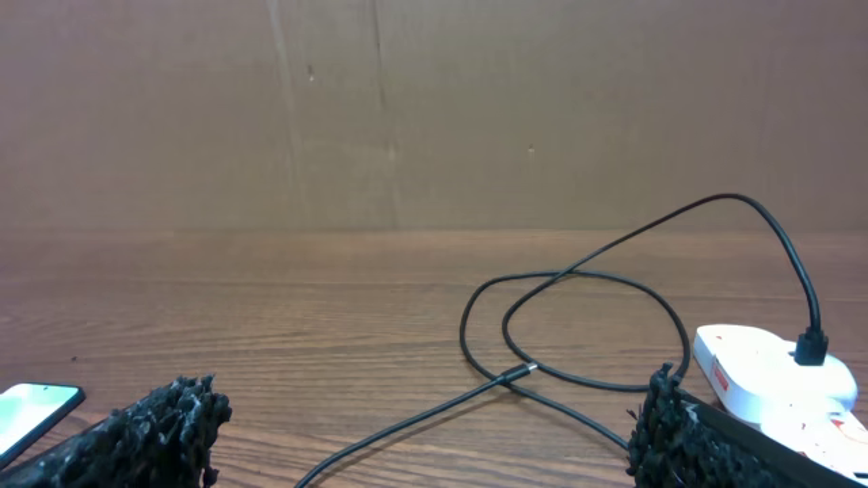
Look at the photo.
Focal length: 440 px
What's the z-distance of the connector at (811, 346) from the camera? No need to be exact. 26 cm
how much further forward from fingertips to the phone
No need to be exact. 20 cm
how much do we translate the arm in the plane at right angles to the fingers to target the phone
No need to be exact. Left: 33 cm, down: 20 cm
Does the connector at (811, 346) appear on the right-hand side relative to the gripper? Return a boolean. True
